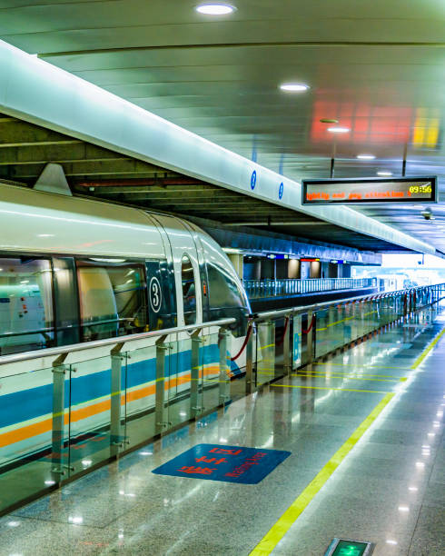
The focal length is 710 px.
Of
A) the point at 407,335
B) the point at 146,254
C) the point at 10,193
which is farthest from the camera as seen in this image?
the point at 407,335

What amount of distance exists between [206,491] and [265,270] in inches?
1587

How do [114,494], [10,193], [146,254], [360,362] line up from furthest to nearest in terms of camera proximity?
[360,362] > [146,254] > [10,193] > [114,494]

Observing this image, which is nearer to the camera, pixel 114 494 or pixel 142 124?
pixel 114 494

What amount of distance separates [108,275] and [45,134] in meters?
2.17

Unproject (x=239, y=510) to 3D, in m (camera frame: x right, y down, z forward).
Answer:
(0.13, 1.74, 5.32)

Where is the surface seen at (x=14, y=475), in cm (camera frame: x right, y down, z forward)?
(-154, 146, 525)

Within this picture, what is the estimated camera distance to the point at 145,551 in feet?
14.8

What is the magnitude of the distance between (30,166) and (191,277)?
338 cm

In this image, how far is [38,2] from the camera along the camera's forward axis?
534cm

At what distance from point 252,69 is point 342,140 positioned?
4.17 metres

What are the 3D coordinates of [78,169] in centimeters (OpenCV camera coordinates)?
(-229, -173, 1130)

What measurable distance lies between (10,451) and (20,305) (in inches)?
119

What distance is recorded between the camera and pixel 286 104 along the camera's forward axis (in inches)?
338

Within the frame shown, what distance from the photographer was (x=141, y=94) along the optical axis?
830 cm

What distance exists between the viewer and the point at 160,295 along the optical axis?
11.3m

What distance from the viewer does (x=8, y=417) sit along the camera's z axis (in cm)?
514

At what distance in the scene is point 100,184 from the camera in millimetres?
12688

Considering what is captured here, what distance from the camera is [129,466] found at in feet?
21.0

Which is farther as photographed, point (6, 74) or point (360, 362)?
point (360, 362)

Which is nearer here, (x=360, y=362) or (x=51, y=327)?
(x=51, y=327)

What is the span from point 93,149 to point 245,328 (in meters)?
3.35

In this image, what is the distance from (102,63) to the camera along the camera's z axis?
695cm
